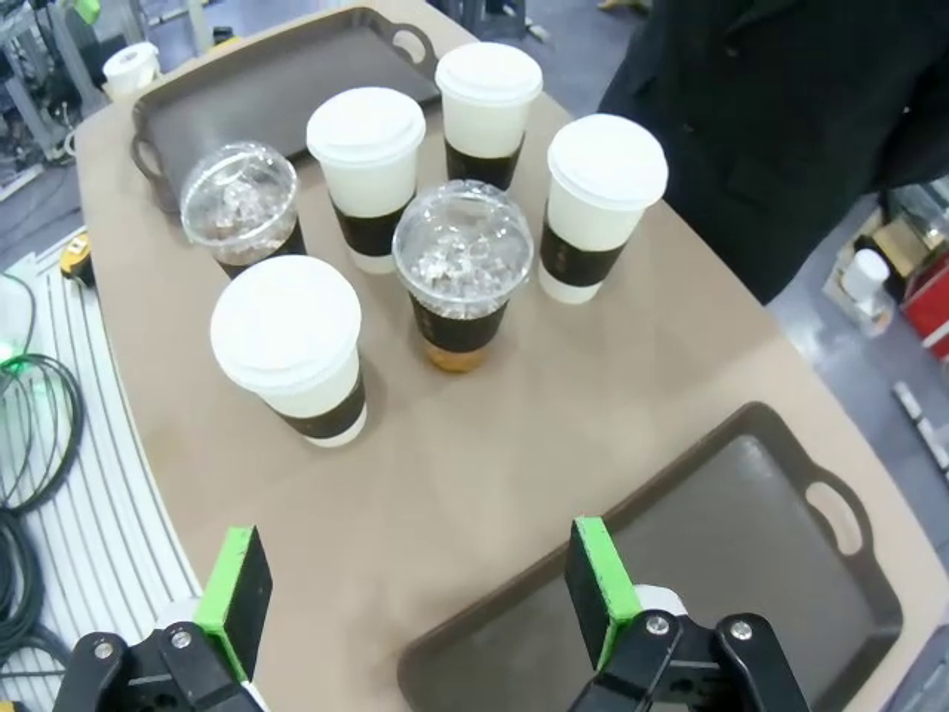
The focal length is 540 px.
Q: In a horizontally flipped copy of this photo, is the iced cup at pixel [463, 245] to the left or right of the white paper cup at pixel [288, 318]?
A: left
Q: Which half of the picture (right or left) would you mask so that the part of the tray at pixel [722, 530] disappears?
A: right
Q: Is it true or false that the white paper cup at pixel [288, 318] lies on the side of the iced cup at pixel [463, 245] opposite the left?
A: false
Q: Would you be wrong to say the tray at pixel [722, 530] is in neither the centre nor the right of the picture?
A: yes
